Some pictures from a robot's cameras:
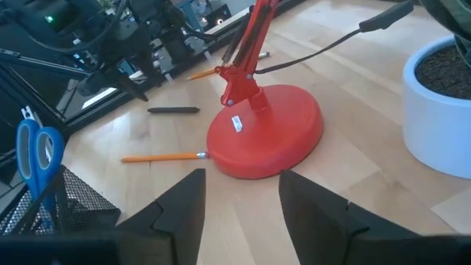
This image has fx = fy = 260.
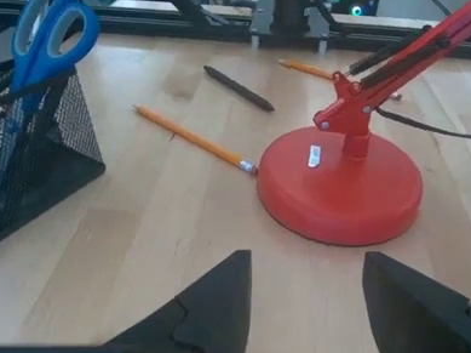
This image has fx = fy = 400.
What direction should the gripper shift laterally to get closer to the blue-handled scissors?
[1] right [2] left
[2]
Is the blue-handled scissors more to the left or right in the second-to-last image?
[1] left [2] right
[1]
